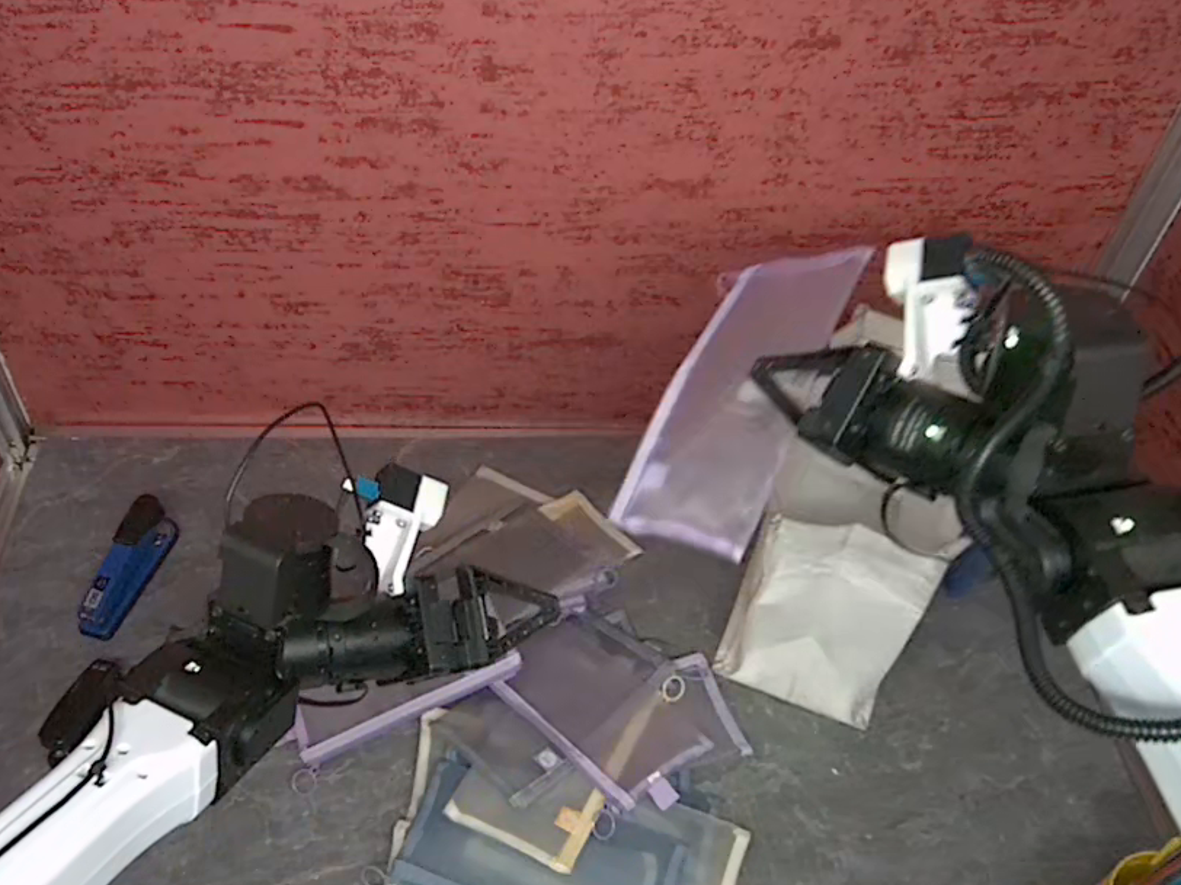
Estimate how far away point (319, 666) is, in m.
0.658
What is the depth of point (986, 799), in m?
0.951
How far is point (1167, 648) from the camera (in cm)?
47.0
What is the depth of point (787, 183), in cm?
100.4
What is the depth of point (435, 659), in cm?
66.9
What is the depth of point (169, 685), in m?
0.588
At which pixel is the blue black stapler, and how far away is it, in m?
(144, 531), 1.081 m
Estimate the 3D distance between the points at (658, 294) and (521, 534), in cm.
29.2
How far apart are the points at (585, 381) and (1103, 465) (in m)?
0.706
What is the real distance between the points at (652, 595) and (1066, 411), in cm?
60.7
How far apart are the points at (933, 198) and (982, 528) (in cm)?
62.0
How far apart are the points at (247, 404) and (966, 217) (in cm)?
79.2
